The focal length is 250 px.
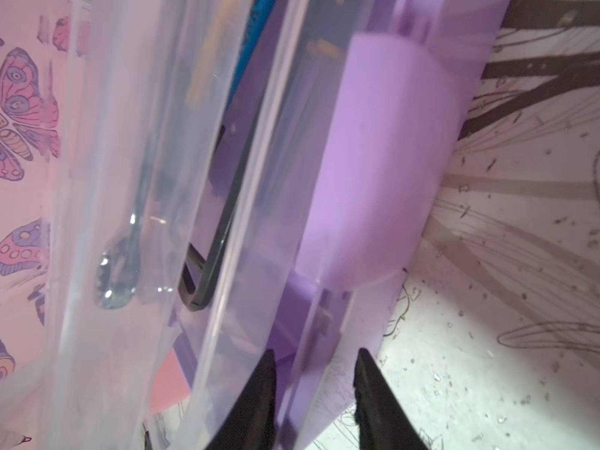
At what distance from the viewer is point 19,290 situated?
52.5 centimetres

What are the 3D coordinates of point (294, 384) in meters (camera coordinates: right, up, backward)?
(-0.002, -0.047, -0.081)

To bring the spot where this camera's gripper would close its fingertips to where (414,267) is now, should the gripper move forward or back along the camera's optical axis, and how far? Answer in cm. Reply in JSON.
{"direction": "forward", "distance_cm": 2.6}

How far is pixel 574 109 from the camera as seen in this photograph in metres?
0.08

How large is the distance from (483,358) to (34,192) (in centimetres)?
72.3

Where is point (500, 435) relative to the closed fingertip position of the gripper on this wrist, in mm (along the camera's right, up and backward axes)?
(74, -29, -2)

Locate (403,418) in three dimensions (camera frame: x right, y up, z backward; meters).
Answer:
(0.027, -0.046, -0.064)

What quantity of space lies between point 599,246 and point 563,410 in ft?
0.18

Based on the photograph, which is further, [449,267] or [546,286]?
[449,267]

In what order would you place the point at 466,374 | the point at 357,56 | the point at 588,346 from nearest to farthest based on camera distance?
the point at 357,56, the point at 588,346, the point at 466,374

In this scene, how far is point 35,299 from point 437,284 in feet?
2.43

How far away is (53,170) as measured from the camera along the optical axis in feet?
1.72

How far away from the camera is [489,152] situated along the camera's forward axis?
0.10 meters

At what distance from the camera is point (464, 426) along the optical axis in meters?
0.11

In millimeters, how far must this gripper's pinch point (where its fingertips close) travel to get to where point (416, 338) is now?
57

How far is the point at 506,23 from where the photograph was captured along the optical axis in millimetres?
95

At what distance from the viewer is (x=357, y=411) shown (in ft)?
0.30

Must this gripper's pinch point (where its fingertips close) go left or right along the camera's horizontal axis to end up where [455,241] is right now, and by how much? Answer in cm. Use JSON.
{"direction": "right", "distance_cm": 6.3}

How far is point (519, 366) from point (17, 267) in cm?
75.7

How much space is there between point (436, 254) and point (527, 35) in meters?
0.09

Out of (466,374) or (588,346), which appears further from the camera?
(466,374)

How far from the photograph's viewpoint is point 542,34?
87 millimetres

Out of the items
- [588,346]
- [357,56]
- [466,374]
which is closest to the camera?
[357,56]

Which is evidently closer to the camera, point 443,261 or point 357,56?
point 357,56

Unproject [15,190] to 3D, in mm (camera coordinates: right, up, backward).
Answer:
(-524, 60, -497)

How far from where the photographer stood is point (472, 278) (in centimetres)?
10.4

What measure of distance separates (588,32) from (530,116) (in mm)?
27
